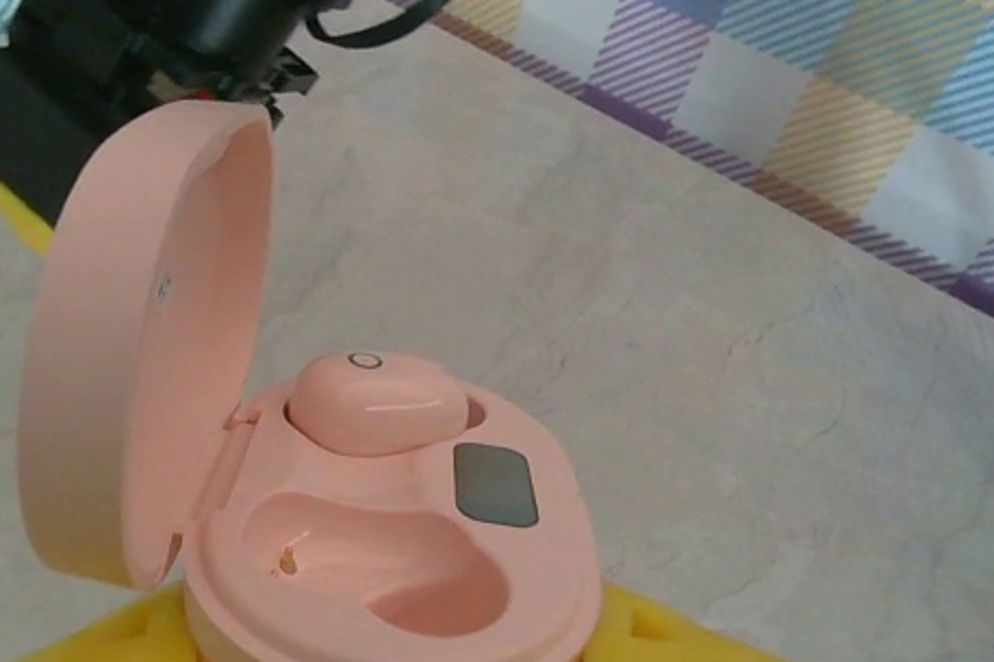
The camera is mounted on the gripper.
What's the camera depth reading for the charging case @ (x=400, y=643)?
6.6 centimetres from the camera.
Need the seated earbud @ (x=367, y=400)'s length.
I'd put the seated earbud @ (x=367, y=400) at 2.1 centimetres.
